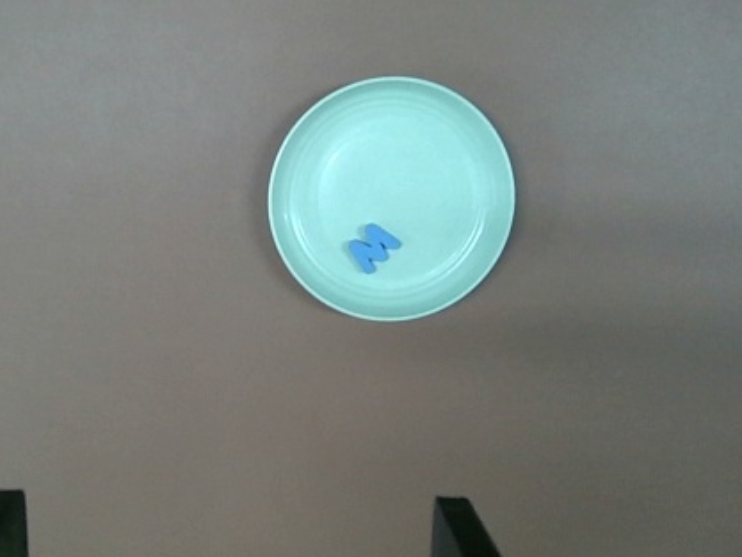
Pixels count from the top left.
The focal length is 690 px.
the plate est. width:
19.8 centimeters
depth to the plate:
57.9 centimeters
